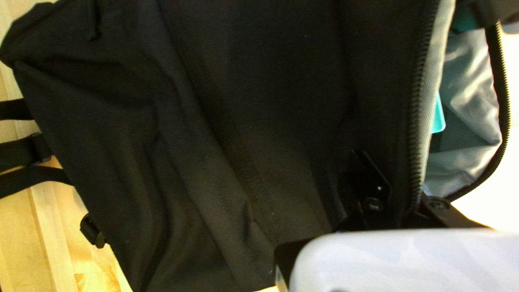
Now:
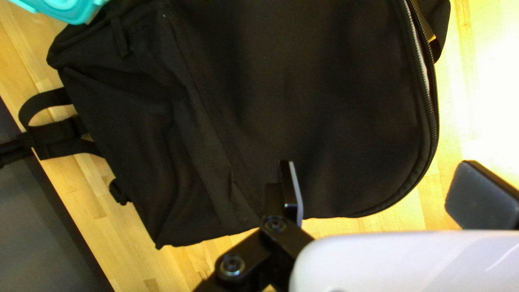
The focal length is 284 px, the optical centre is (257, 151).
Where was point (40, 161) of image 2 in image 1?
out of view
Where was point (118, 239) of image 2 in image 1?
out of view
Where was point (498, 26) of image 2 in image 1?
[514, 213]
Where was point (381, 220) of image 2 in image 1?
out of view
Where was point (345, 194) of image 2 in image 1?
out of view
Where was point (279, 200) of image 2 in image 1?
on the gripper
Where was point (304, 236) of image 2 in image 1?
on the gripper
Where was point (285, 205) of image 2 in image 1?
on the gripper
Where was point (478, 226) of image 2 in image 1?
on the gripper
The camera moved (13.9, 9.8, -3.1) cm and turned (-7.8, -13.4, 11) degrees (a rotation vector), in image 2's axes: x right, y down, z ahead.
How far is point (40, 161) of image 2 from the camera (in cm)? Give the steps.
Same point in image 1: out of view, so can't triangulate
Depth ≈ 47.3 cm
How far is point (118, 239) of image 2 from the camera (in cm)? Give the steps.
Same point in image 1: out of view, so can't triangulate
Depth ≈ 49.9 cm
